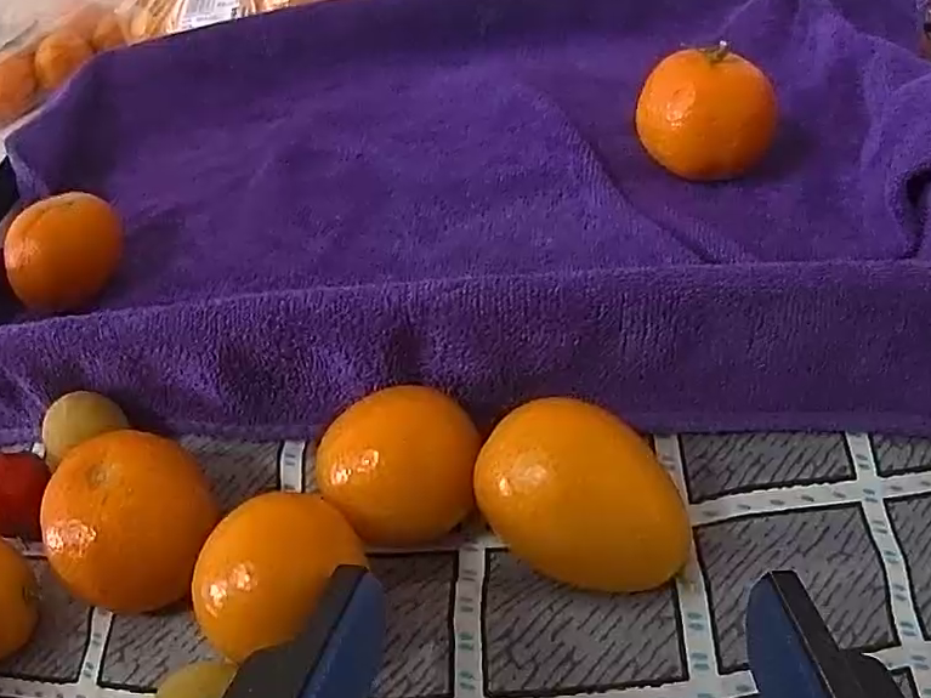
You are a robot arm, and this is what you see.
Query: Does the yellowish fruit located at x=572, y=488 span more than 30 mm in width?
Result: Yep
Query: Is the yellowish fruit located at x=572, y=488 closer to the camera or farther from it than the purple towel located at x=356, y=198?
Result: Closer
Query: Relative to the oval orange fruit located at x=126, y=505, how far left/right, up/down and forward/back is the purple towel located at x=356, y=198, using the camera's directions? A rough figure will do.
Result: Right 19 mm, up 84 mm, forward 99 mm
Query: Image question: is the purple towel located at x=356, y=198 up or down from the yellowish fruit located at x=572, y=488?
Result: Up
